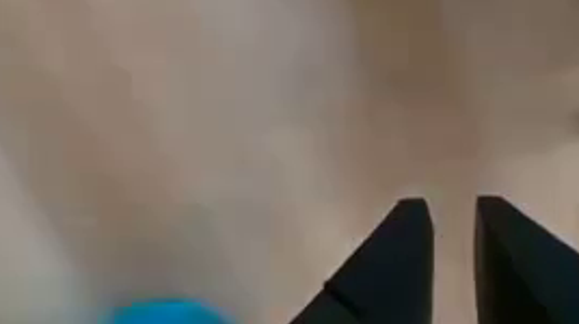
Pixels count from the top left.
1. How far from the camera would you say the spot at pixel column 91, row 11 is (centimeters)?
About 23.3 cm.
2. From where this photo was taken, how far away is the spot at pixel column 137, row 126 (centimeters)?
About 25.2 cm.
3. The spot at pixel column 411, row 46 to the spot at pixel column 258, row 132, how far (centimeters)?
About 6.2 cm.
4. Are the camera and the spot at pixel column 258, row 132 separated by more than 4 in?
Yes.
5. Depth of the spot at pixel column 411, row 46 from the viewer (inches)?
About 9.5 in.
